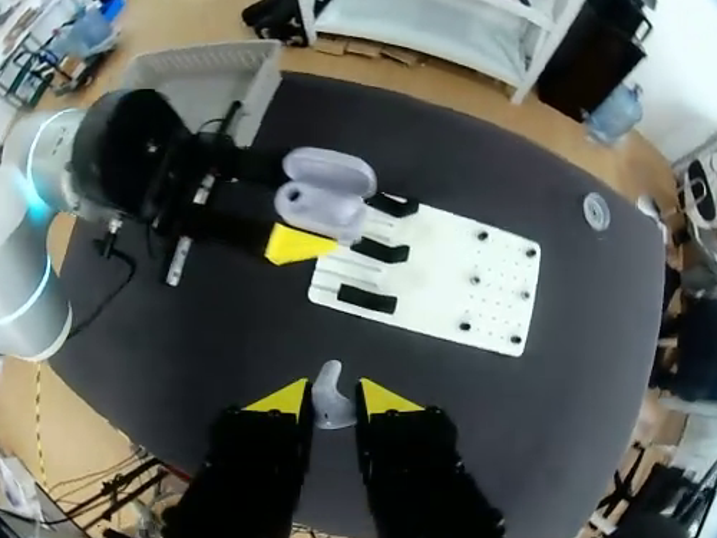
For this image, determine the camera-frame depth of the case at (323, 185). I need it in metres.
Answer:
~0.159 metres
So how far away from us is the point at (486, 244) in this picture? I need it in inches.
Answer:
~15.1 inches
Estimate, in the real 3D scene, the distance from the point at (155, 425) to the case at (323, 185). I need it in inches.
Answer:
~17.4 inches
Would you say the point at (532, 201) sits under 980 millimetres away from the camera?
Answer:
yes
